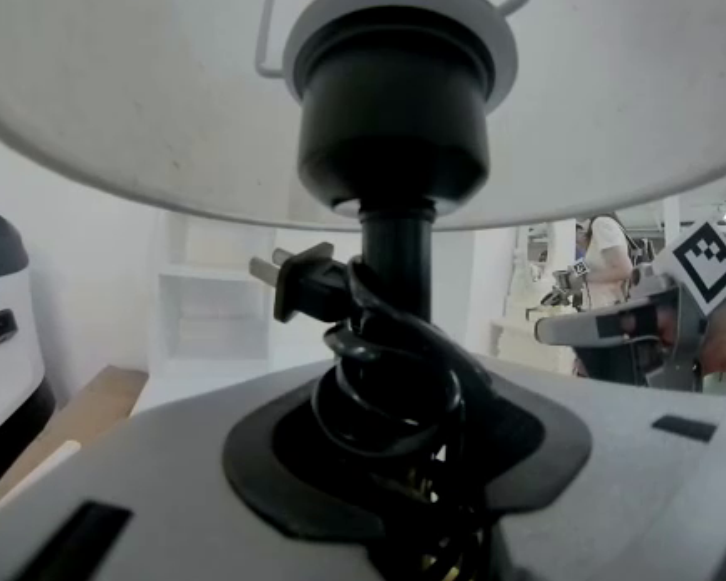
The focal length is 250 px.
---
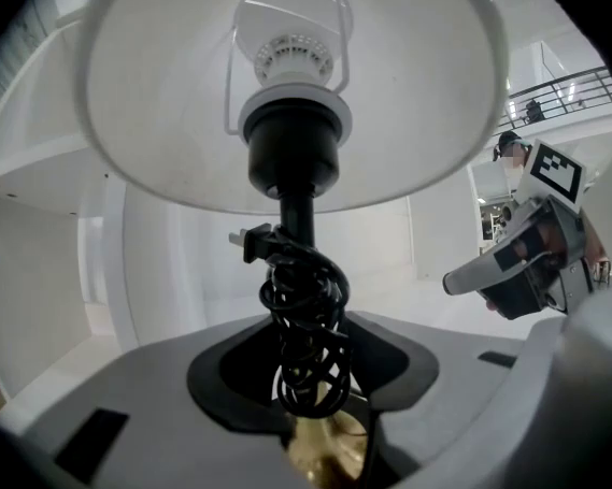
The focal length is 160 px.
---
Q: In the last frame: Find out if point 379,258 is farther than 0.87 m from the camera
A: no
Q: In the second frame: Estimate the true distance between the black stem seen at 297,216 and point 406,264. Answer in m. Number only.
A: 0.58
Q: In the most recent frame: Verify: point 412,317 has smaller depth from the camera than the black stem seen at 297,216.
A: no
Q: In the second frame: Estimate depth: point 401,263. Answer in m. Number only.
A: 0.52
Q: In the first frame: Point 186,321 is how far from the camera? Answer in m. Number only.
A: 0.75
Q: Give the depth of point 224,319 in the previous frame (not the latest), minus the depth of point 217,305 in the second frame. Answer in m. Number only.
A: 0.51
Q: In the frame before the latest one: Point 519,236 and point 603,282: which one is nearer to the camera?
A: point 603,282
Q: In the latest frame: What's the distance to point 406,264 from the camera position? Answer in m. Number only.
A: 0.53
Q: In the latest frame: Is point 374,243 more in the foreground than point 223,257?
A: no
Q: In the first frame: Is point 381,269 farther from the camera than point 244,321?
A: no
